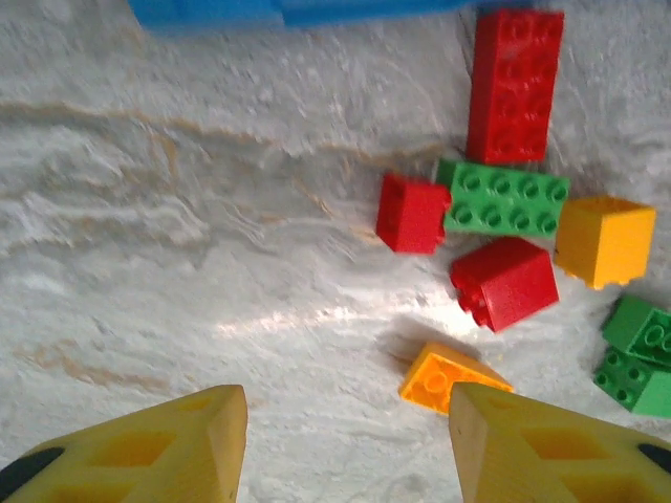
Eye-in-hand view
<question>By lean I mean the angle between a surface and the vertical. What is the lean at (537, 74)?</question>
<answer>86°</answer>
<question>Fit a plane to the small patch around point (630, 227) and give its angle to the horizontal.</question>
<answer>1°</answer>
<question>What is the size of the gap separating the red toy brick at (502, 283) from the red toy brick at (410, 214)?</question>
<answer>3 cm</answer>
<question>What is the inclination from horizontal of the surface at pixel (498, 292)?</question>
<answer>3°</answer>
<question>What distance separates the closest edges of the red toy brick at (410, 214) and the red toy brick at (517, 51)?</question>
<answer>2 cm</answer>
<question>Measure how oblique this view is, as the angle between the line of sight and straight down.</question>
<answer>22°</answer>
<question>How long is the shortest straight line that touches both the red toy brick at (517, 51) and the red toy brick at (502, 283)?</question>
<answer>4 cm</answer>
